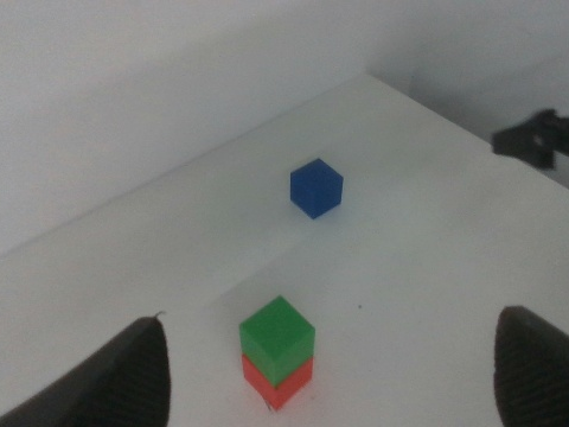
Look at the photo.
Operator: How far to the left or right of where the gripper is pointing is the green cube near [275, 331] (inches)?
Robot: left 1.5
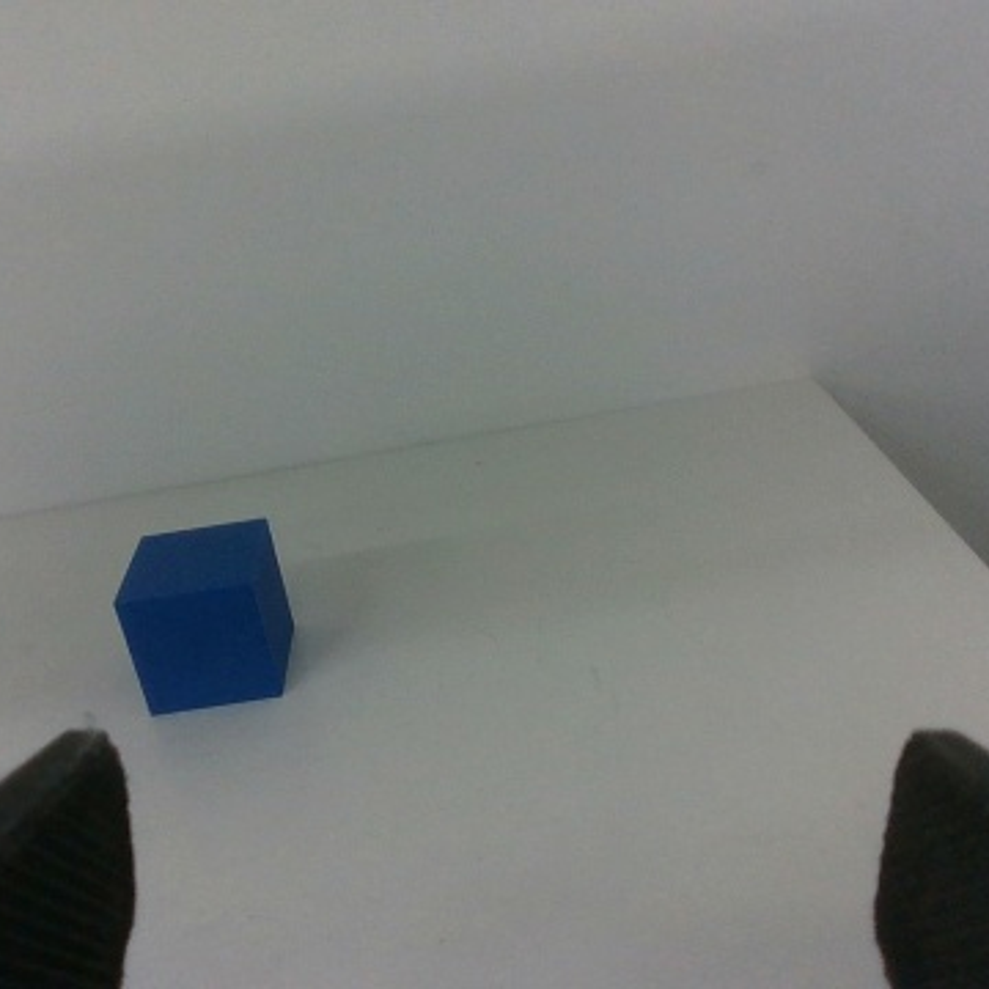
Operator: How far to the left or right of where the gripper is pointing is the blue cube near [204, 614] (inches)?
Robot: left 3.6
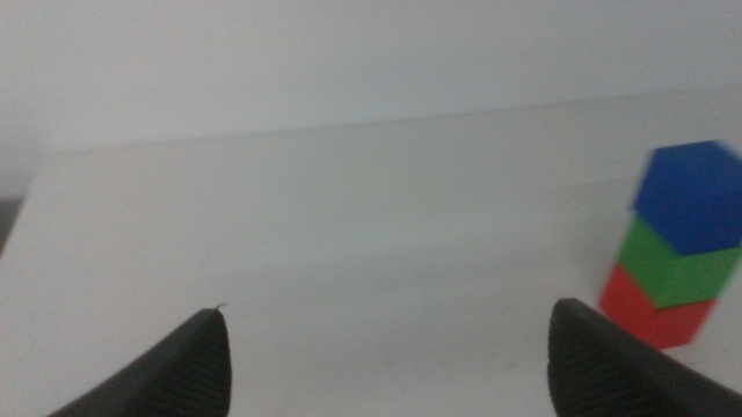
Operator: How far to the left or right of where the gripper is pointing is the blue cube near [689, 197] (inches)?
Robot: right 7.3
